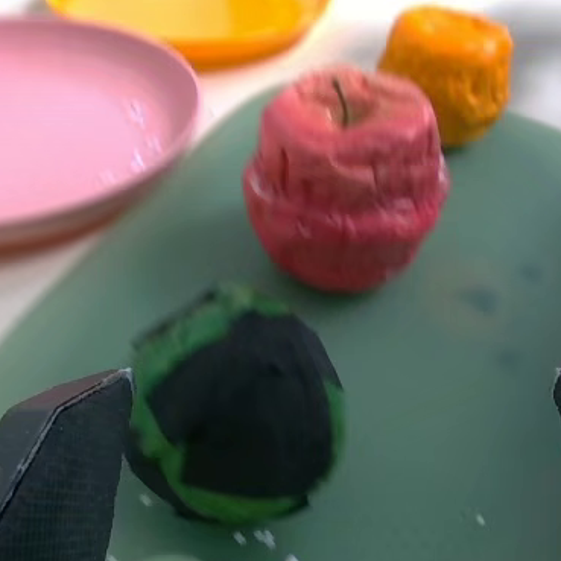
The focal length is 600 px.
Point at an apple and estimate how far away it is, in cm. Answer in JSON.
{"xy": [344, 180], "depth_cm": 19.2}
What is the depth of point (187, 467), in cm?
14.3
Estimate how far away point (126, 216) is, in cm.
26.7
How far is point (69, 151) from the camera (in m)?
0.296
